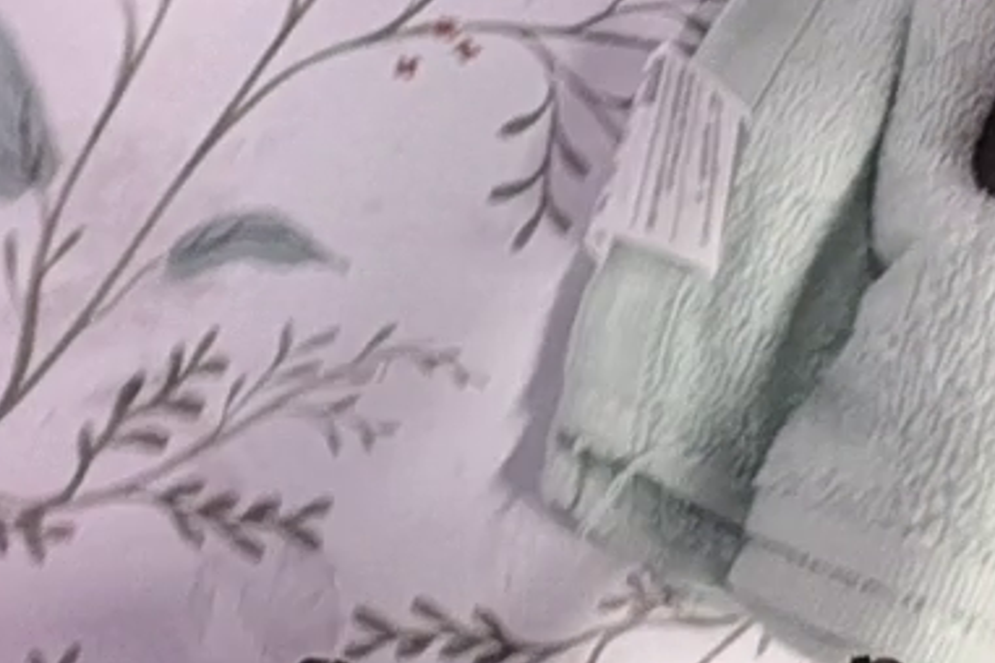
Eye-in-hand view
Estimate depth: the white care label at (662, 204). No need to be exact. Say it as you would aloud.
fourteen centimetres

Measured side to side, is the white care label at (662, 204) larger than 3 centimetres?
nope

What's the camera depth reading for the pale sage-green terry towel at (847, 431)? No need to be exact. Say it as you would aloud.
twelve centimetres

